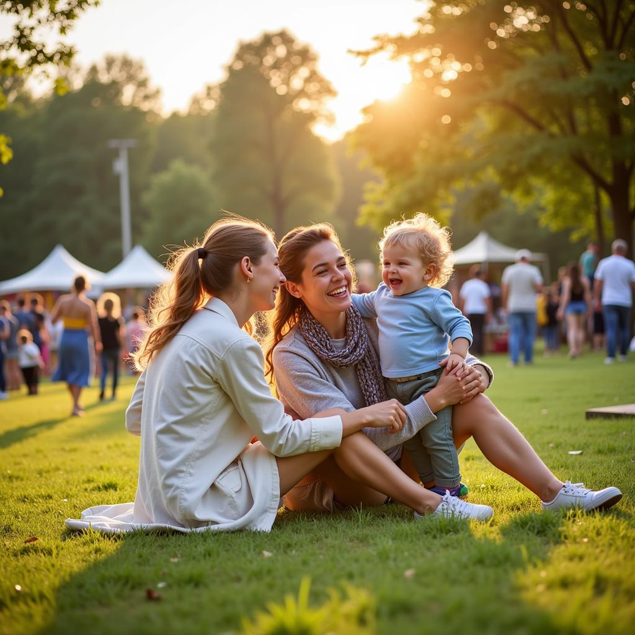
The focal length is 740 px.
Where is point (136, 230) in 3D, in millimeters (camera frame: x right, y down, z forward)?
(-13181, -6331, 53625)

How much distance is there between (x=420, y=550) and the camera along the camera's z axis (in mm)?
3160

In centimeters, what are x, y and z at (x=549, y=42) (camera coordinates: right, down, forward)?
(626, -741, 1989)

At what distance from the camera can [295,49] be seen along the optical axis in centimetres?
4300

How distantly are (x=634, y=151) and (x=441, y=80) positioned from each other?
5.22 m

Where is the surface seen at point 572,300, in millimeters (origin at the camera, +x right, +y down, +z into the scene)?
(5717, -382, 16531)

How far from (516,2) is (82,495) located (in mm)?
17444

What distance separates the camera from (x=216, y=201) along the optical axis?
45469 mm

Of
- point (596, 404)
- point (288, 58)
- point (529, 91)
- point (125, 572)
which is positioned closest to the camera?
point (125, 572)

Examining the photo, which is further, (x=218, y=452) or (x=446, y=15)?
(x=446, y=15)

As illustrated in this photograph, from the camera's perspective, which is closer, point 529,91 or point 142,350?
point 142,350

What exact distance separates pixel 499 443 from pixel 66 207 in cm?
4956

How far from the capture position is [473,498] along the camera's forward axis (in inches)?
173

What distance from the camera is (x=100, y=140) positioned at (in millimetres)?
50656

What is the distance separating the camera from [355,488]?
4.21m

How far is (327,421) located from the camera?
3680 mm

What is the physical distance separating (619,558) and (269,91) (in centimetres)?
4240

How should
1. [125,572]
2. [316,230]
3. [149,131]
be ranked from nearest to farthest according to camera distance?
[125,572], [316,230], [149,131]

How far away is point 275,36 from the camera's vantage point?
140ft

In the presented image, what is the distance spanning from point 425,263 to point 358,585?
2121 mm

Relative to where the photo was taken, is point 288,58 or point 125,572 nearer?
point 125,572

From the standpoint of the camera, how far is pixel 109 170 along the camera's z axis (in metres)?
51.4

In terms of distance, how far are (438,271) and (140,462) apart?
2.03 meters
